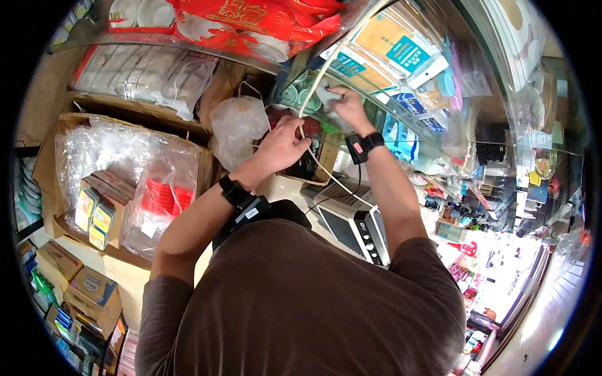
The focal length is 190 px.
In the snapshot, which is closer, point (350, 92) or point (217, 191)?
point (217, 191)

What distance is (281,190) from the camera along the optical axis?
1574 millimetres

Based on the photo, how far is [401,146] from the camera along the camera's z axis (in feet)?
1.93

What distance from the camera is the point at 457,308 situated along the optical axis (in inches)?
6.15

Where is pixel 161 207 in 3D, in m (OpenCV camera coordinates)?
(-0.387, 0.054, 0.416)

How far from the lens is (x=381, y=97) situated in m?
0.33

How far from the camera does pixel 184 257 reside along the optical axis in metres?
0.26

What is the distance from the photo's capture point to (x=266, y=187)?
158.2cm

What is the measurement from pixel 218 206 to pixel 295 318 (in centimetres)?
21.6

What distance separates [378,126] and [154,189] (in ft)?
2.44

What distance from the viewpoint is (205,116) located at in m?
0.45

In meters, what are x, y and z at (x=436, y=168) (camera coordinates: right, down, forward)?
(0.498, -0.072, 0.593)

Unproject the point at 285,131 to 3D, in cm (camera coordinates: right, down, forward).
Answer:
(-3.5, -11.0, 36.2)

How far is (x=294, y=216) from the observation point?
84.9cm

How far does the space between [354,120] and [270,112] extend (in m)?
0.54

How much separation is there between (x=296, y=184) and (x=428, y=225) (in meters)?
1.22

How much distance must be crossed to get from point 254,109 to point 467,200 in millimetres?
1385

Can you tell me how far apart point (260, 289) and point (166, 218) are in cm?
36.0

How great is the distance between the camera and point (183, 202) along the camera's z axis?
0.46 metres
